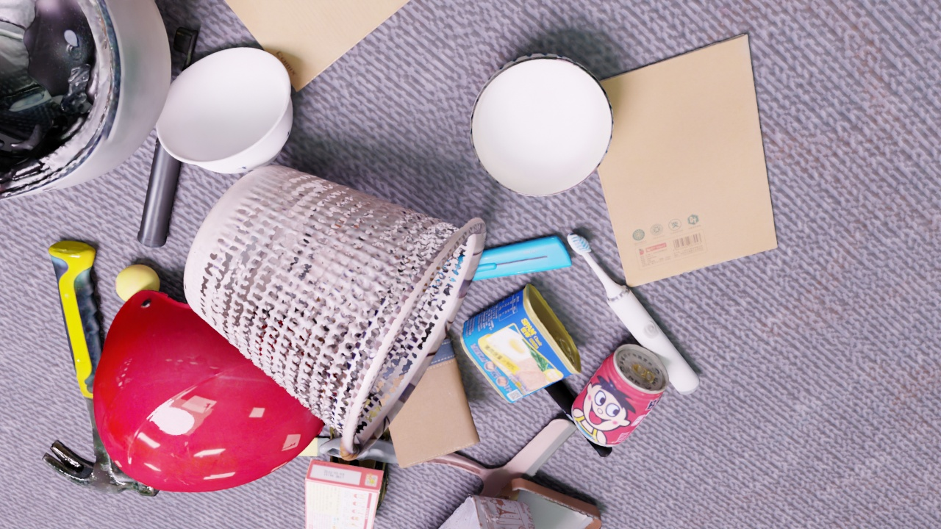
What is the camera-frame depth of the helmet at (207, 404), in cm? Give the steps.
Opposite edges: (120, 308), (295, 458)
Real size across the line of sight: about 22.8 cm
Apparent size = sqrt((295 - 120)^2 + (458 - 308)^2) = 230 px
Focal length: about 670 px
Distance from the camera = focal length * real size / apparent size = 670 * 22.8 / 230 = 66.4 cm
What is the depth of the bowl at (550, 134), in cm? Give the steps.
Opposite edges: (470, 125), (612, 125)
Real size across the line of sight: about 12.1 cm
Apparent size = 612 - 470 = 142 px
Distance from the camera = focal length * real size / apparent size = 670 * 12.1 / 142 = 57.1 cm
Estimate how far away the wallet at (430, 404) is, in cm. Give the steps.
Opposite edges: (445, 339), (475, 444)
Real size across the line of sight: about 11.2 cm
Apparent size = sqrt((475 - 445)^2 + (444 - 339)^2) = 109 px
Distance from the camera = focal length * real size / apparent size = 670 * 11.2 / 109 = 68.8 cm
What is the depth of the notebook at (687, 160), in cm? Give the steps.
Opposite edges: (660, 61), (713, 265)
Real size across the line of sight: about 19.4 cm
Apparent size = sqrt((713 - 660)^2 + (265 - 61)^2) = 211 px
Distance from the camera = focal length * real size / apparent size = 670 * 19.4 / 211 = 61.6 cm
